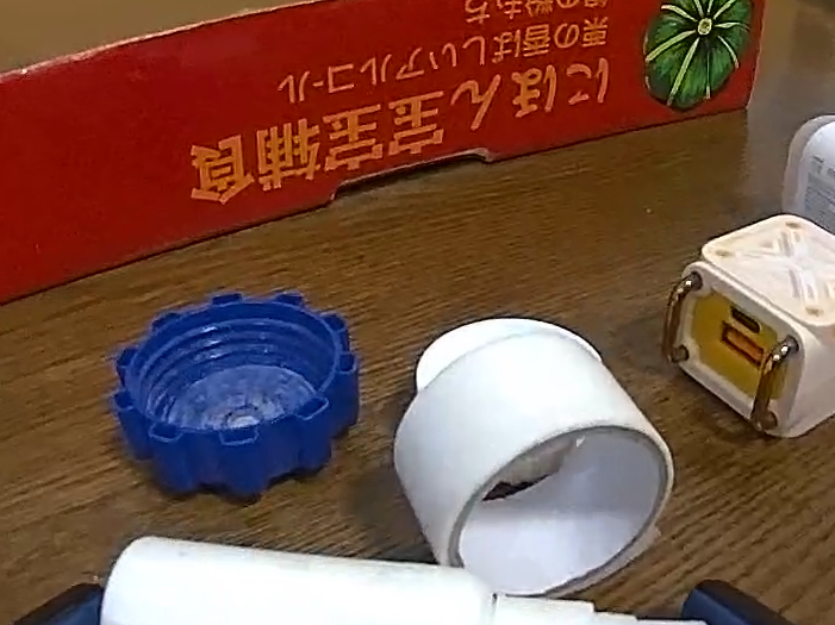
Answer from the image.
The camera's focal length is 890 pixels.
Question: Splitting the image with a vertical line between the blue toothed cap at (236, 397) and the white bottle cap at (521, 514), is the blue toothed cap at (236, 397) in the right or left part?
Answer: left

Question: In the camera image, is it false that the white bottle cap at (521, 514) isn't on the blue toothed cap at (236, 397)'s left?
Answer: no

